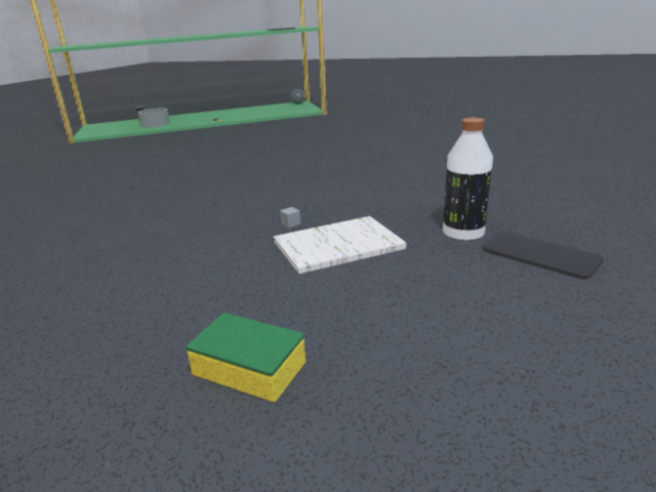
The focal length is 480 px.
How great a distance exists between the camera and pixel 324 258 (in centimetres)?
69.9

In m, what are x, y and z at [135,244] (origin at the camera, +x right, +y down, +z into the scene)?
(-0.323, -0.002, 0.792)

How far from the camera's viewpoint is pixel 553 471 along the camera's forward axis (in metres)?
0.38

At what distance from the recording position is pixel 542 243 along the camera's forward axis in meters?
0.72

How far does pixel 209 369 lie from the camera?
0.48 m

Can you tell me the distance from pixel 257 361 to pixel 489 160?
1.502 ft

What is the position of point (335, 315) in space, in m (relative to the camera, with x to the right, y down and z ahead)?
(0.008, 0.084, 0.583)

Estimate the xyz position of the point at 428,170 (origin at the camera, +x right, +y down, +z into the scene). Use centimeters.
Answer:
(21.8, -16.6, 107.7)

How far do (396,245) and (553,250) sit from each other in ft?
0.70

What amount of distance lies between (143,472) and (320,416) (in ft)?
0.51

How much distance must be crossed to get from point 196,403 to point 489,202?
642 mm

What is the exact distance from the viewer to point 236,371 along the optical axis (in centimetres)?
45.9

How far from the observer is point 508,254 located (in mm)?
693

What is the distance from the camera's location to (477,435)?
416mm

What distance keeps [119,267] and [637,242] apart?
2.504 ft

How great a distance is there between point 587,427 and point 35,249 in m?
0.82

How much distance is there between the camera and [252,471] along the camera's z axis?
15.29 inches

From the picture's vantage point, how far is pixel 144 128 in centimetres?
161.8
